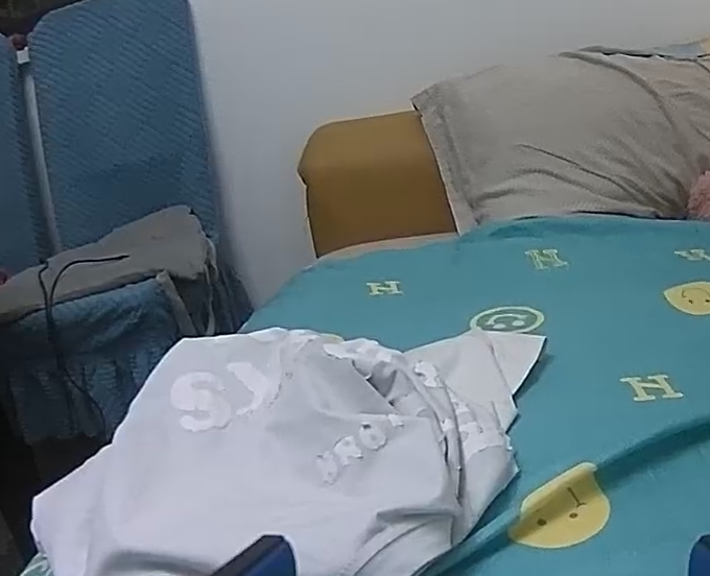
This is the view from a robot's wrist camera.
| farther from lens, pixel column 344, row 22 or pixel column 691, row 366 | Pixel column 344, row 22. |
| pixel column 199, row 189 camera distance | 4.9 feet. |
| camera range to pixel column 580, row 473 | 1.5 feet. |
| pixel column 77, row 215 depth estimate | 5.0 feet. |
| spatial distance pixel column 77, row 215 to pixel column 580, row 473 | 4.3 feet. |
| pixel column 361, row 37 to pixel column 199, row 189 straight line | 1.4 feet. |
